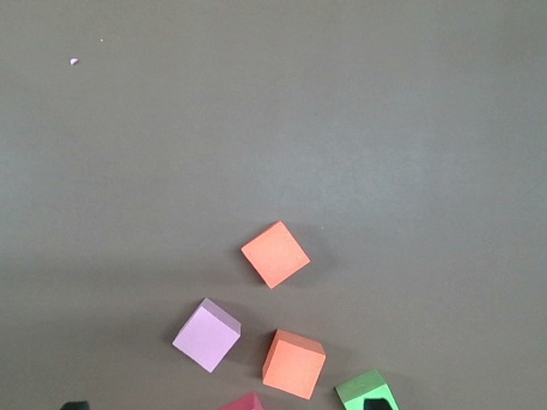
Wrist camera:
> Sliding the orange block at pixel (x=295, y=361) away from the pale purple block at pixel (x=210, y=334)? Push it right or left, as the camera sees it?
right
> If the photo is flipped horizontally, on which side of the orange block at pixel (x=295, y=361) would the pale purple block at pixel (x=210, y=334) appear: right or left?
right
